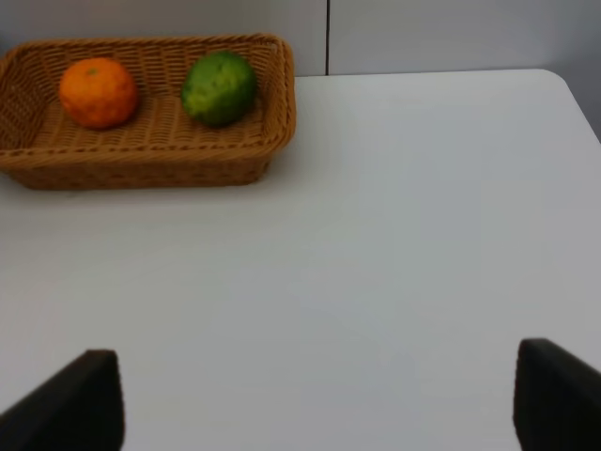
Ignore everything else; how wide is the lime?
0.070 meters

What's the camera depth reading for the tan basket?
0.492 meters

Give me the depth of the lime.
0.559 meters

